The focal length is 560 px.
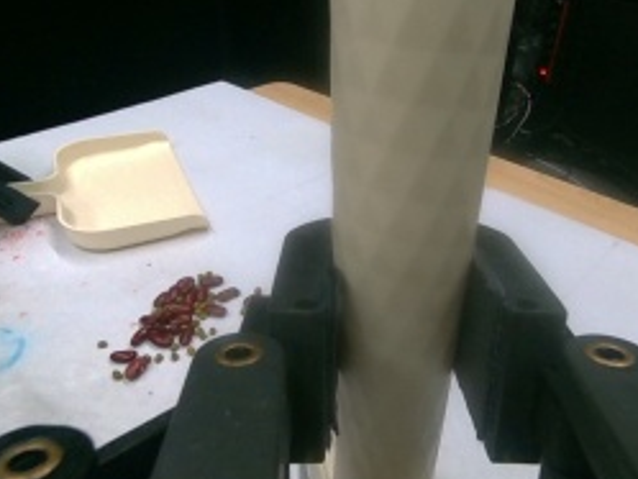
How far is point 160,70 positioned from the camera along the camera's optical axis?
51.84 inches

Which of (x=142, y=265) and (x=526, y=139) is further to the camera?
(x=526, y=139)

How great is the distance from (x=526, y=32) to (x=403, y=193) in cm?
198.3

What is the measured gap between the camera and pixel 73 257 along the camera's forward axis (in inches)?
16.01

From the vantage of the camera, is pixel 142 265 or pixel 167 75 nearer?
pixel 142 265

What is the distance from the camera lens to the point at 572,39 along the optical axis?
1.80 m

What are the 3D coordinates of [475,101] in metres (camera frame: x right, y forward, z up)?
(0.020, 0.072, 0.018)

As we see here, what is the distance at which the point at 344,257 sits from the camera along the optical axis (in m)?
0.09

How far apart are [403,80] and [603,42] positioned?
1945mm

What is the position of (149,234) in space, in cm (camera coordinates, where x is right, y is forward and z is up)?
(-12.4, 41.8, 0.4)

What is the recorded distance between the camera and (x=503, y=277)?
82 mm

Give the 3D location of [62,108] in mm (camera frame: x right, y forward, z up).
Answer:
(-517, 1158, 265)

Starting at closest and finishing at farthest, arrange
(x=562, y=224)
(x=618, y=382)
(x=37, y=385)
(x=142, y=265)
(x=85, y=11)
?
(x=618, y=382) < (x=37, y=385) < (x=142, y=265) < (x=562, y=224) < (x=85, y=11)

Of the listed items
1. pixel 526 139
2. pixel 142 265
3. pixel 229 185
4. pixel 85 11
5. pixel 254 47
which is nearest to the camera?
pixel 142 265

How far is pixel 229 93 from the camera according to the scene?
2.248 ft

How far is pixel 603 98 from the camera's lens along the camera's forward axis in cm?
175.1

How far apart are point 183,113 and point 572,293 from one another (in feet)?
1.49

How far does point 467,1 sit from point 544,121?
6.878 feet

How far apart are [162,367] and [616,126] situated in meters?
1.81

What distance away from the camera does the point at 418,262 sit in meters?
0.08

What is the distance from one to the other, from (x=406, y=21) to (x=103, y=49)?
127.0 cm

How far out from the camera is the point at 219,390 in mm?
64

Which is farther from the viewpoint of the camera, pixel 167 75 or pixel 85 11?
pixel 167 75
